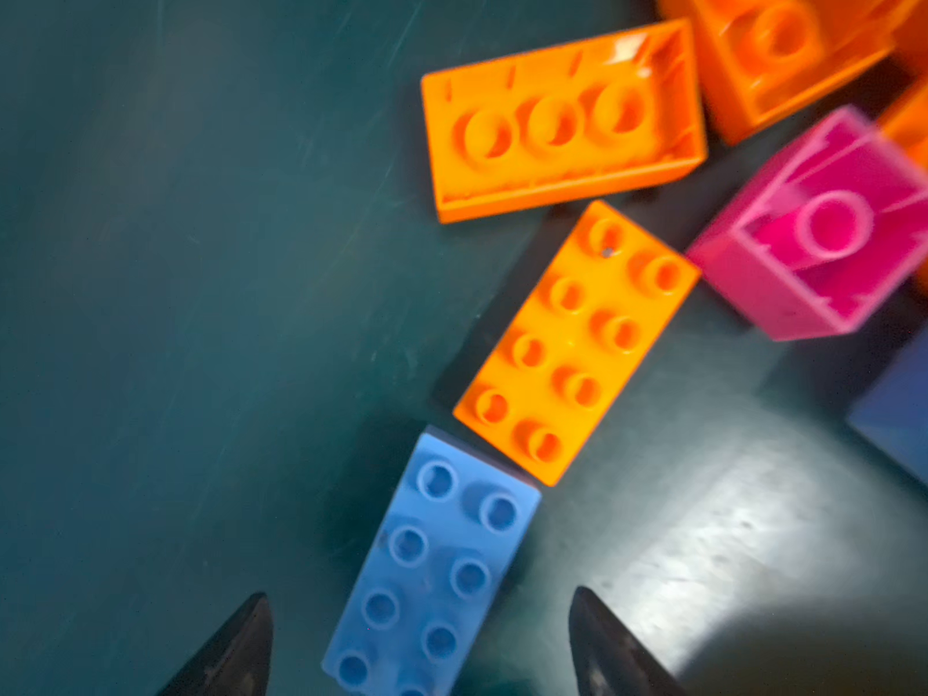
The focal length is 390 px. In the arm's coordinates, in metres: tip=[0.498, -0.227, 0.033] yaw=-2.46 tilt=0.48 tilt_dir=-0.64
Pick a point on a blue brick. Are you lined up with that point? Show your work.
Blue brick: pixel (429, 573)
Where the gripper would land: (418, 587)
Error right in the image ≈ 0.003 m
Error up in the image ≈ 0.004 m
Image right, in the arm's axes = (cos(yaw), sin(yaw)) = (cos(-2.46), sin(-2.46)) = (-0.777, -0.630)
Image up, in the arm's axes = (-sin(yaw), cos(yaw)) = (0.630, -0.777)
Move = error right · image right + error up · image up = 0.003 · (-0.777, -0.630) + 0.004 · (0.630, -0.777) = (0.000, -0.005) m
New position = tip + move = (0.498, -0.227) + (0.000, -0.005) = (0.498, -0.232) m
Distance to move = √(0.000² + (-0.005)²) = 0.005 m
Lined up (within 0.02 m)? 0.005 < 0.02, so yes
